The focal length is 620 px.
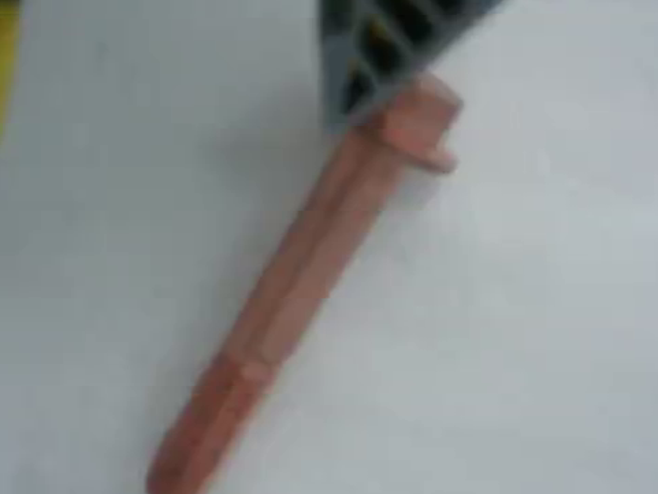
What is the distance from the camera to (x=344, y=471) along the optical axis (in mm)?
183

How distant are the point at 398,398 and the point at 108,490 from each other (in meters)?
0.089

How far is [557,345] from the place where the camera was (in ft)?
0.653

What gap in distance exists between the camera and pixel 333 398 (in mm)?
190

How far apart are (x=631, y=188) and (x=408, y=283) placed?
0.271ft

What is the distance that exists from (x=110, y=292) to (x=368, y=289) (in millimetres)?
83

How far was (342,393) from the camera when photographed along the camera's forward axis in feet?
0.625

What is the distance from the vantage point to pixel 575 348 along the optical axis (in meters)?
0.199

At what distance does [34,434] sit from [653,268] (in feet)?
0.655

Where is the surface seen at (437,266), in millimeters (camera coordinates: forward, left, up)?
(205, -35, -6)

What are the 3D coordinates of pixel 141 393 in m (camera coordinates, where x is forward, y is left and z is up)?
(0.186, 0.057, -0.044)

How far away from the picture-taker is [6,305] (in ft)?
0.628

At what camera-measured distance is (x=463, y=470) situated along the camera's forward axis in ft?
0.609

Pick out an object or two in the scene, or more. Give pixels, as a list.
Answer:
- bolt (292, 297)

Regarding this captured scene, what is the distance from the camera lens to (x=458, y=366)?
0.641ft
